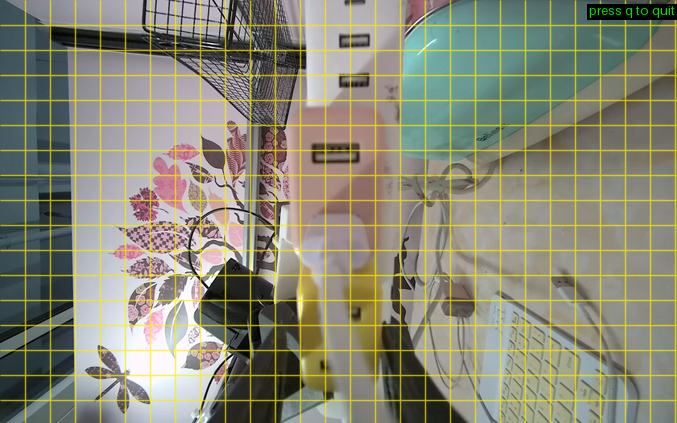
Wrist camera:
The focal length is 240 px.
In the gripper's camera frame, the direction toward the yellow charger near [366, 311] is up.
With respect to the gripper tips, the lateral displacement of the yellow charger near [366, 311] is 1.0 cm right.
